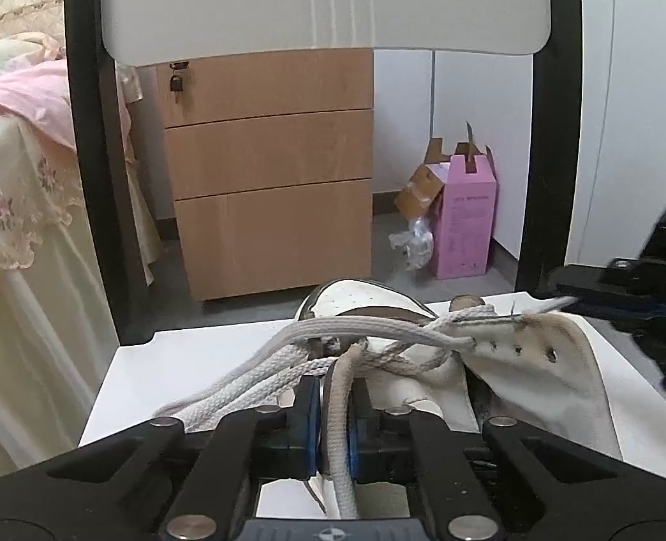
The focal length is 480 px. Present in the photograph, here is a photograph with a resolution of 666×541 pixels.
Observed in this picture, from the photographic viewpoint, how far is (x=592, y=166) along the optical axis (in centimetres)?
74.9

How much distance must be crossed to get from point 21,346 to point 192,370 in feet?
0.847

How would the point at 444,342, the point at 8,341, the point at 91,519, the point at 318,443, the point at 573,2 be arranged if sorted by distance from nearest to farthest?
the point at 91,519, the point at 318,443, the point at 444,342, the point at 573,2, the point at 8,341

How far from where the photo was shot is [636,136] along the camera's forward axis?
2.047 feet

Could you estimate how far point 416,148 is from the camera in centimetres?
143.7

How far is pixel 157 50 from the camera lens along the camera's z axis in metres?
0.257

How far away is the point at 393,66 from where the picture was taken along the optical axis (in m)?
1.298

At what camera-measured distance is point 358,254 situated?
3.455ft

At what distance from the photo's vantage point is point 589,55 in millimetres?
686

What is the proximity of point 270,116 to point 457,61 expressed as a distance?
60.9 cm

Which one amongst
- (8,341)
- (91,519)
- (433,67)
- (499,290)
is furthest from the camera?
(433,67)

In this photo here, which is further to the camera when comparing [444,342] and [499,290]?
[499,290]

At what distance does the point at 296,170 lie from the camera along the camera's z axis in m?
0.925

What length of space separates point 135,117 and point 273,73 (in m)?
0.442

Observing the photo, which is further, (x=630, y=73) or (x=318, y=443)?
(x=630, y=73)

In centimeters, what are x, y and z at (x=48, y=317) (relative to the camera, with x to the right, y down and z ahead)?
(-32.5, 5.3, 47.6)

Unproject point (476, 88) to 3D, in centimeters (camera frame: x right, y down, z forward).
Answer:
(36.1, -45.6, 110.2)

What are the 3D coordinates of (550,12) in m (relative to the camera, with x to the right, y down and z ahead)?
(0.153, -0.182, 0.276)

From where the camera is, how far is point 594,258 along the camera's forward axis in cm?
78.4

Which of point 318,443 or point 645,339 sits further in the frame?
point 645,339

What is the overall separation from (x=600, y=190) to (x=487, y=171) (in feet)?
1.131

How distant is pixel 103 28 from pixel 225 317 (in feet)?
2.730

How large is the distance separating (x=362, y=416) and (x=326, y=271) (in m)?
0.949
